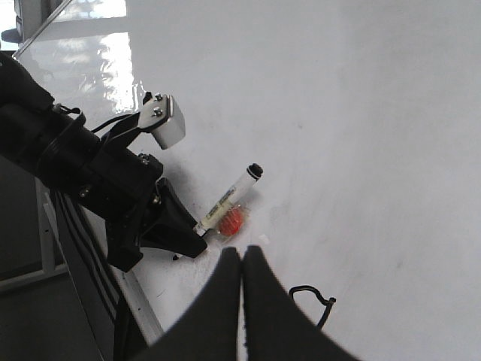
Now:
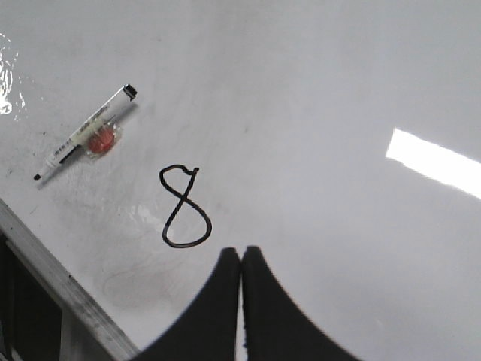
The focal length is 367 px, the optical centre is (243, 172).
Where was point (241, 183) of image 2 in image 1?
[389, 336]
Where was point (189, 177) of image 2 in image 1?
[324, 307]
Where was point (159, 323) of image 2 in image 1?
out of view
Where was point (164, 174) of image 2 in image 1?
[295, 293]
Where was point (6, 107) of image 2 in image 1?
hidden
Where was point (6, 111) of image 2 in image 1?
hidden
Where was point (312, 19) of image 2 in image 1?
out of view
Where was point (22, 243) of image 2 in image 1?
[148, 330]
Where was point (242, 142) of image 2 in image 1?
[393, 280]
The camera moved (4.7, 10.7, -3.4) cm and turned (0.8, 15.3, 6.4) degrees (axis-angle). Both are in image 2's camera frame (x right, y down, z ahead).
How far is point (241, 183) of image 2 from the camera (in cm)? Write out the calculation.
In image 1: (389, 336)
Lens distortion: small
With the camera's turn undone = (389, 336) rotated by (-0.8, -15.3, -6.4) degrees = (301, 319)
Disparity in y = 319 − 183 = 136 px
Pixels from centre = 319 − 172 = 147 px
Depth = (focal length × move down − pixels from centre × move ahead) / disparity = (367 × 10.7 − 147 × (-3.4)) / 136 = (3926.9 − (-499.8)) / 136 = 4426.7 / 136 = 32.5 cm
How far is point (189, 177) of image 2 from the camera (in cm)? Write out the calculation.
In image 1: (324, 307)
Lens distortion: small
With the camera's turn undone = (324, 307) rotated by (-0.8, -15.3, -6.4) degrees = (239, 305)
Disparity in y = 305 − 177 = 128 px
Pixels from centre = 305 − 172 = 133 px
Depth = (focal length × move down − pixels from centre × move ahead) / disparity = (367 × 10.7 − 133 × (-3.4)) / 128 = (3926.9 − (-452.2)) / 128 = 4379.1 / 128 = 34.2 cm
